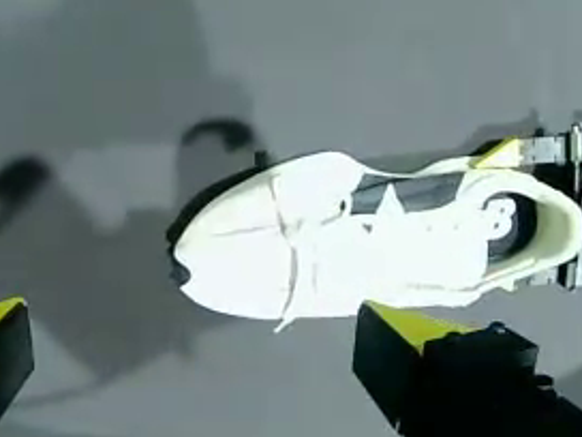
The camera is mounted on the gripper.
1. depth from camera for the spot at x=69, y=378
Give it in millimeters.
352 mm
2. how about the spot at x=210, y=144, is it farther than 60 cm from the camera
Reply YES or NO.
NO
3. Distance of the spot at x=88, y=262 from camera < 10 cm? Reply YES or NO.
NO
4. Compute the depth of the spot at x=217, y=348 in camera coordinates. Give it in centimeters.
36.5 cm
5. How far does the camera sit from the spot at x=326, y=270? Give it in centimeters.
28.7 cm
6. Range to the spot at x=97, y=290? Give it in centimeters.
33.8 cm
